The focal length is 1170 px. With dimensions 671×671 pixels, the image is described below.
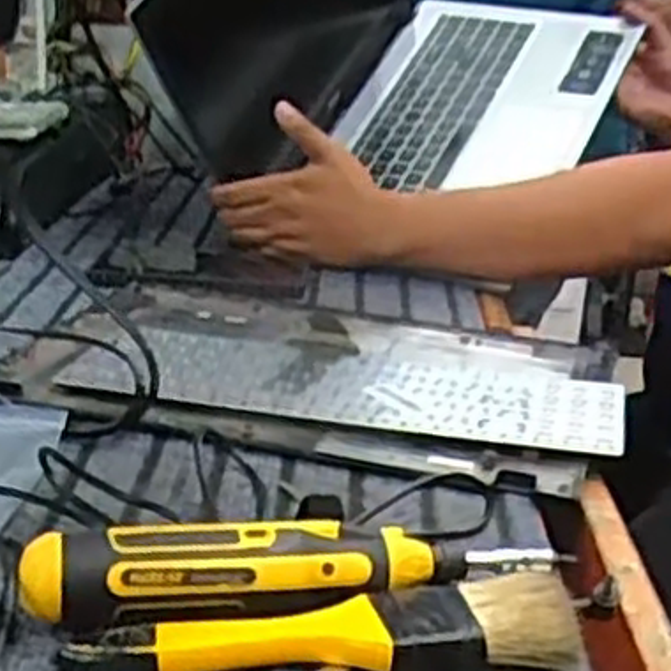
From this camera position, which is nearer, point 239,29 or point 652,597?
point 652,597

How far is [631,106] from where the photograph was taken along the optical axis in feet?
3.819

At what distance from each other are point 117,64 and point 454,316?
2.037 ft

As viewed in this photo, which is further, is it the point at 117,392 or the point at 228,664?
the point at 117,392

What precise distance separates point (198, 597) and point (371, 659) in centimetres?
7.3

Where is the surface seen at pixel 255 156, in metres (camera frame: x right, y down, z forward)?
(-0.068, -0.150, 0.990)

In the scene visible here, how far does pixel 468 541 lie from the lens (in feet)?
1.780

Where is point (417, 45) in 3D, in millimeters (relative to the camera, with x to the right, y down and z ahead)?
(84, -296, 1204)

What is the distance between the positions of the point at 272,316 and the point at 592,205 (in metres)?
0.261

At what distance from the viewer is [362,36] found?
1277 mm

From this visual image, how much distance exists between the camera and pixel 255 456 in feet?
2.005

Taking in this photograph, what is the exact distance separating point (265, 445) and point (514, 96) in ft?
1.836

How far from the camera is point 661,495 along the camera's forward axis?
1074 mm

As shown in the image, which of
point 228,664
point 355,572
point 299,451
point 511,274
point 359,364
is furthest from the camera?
point 511,274

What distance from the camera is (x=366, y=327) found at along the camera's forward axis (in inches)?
31.81

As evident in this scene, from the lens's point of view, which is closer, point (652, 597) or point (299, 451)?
point (652, 597)

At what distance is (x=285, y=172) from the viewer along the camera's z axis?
3.239 ft

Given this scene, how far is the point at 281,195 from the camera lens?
38.73 inches

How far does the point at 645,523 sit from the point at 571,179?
0.349m

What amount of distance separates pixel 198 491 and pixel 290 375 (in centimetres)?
14.9

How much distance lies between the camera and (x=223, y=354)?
742 mm

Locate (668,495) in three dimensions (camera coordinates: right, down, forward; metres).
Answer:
(0.308, 0.148, 1.074)

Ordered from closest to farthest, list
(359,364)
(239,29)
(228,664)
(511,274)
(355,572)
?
(228,664) → (355,572) → (359,364) → (511,274) → (239,29)
